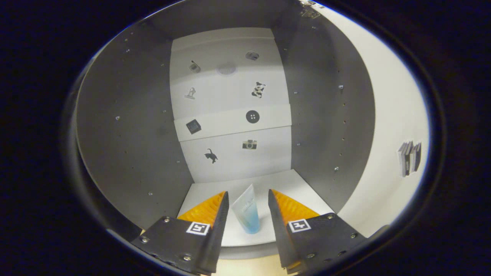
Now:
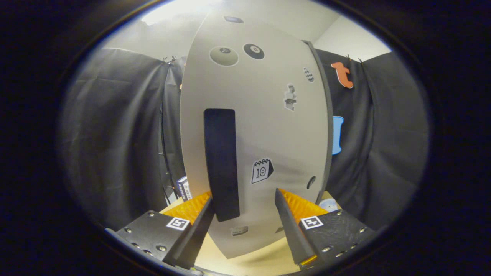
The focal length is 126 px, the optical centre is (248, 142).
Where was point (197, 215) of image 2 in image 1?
on the gripper
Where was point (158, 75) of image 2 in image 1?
out of view
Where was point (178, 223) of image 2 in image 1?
on the gripper
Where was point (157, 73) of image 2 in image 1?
out of view
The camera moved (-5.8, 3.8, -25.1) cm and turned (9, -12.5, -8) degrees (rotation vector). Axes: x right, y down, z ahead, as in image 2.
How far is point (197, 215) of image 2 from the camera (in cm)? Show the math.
Same point in image 1: it moves with the camera, so can't triangulate
Depth ≈ 8.8 cm
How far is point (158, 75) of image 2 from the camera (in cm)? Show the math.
Same point in image 1: out of view, so can't triangulate
Depth ≈ 67.7 cm
